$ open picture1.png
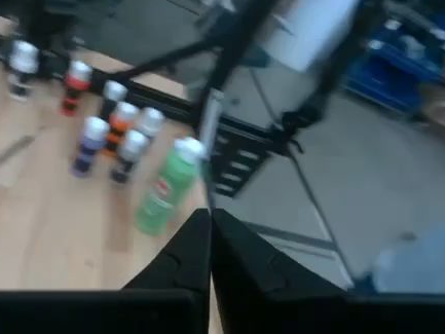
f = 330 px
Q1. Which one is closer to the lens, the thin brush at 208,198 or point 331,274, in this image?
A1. the thin brush at 208,198

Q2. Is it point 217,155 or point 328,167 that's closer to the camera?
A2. point 217,155

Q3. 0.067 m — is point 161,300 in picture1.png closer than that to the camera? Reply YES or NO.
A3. YES

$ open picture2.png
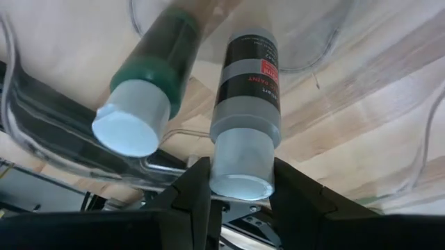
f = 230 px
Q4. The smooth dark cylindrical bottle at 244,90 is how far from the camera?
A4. 0.11 m

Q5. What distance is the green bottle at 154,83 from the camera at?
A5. 0.10 m

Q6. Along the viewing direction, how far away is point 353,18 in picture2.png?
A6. 0.15 m

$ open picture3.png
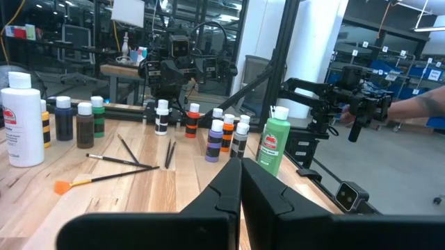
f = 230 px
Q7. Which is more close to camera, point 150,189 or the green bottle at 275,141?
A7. point 150,189

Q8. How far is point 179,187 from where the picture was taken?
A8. 0.43 m

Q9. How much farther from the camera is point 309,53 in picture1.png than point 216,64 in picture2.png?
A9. 4.31 m

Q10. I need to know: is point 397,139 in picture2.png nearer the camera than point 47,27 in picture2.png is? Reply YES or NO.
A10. NO

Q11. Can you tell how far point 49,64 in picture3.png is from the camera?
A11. 4.14 m

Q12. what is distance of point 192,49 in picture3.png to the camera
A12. 0.60 m

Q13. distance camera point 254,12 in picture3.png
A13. 4.49 m

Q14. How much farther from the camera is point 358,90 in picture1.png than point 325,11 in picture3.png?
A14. 0.99 m

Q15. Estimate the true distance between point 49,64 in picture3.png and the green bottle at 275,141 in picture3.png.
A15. 5.12 m

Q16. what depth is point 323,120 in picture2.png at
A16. 0.21 m

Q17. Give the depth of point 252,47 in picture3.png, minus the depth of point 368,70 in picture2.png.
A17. 4.49 m

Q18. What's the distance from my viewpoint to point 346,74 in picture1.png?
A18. 0.75 m

